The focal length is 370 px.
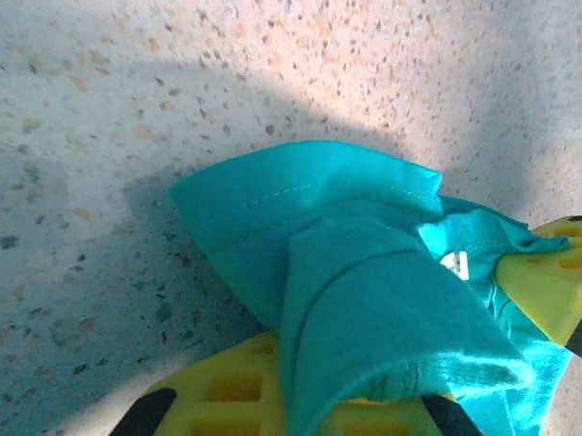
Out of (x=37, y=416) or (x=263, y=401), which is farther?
(x=37, y=416)

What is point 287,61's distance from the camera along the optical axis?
12.1 centimetres

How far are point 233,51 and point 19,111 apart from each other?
2.27 inches

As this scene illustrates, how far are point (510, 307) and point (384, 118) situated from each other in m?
0.11

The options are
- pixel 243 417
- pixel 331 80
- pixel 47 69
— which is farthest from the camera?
pixel 331 80

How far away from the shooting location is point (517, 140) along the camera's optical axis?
0.23m

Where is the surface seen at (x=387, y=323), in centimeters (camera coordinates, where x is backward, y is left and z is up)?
(-5.8, -1.5, -1.6)

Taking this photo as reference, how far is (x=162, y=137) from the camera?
3.81 inches

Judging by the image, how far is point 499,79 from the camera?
0.712ft

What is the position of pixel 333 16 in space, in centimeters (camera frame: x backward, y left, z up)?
(-13.3, -1.6, 7.3)

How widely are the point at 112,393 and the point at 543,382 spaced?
202 mm

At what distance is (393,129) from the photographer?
0.512ft

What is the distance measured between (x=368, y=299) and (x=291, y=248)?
2.8 centimetres

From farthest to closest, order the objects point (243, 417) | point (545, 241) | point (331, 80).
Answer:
point (545, 241) > point (331, 80) > point (243, 417)

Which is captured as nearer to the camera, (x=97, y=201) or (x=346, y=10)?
(x=97, y=201)

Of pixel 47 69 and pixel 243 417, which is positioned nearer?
pixel 243 417

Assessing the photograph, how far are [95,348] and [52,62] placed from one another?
0.219ft

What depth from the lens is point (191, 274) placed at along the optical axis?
10.3 cm

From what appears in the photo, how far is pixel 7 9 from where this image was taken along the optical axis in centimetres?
7.6

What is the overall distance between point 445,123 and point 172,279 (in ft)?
0.49

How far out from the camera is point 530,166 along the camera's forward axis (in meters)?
0.25

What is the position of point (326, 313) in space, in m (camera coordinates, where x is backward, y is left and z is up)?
(-0.064, -0.006, -0.016)

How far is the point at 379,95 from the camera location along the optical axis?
0.491 feet
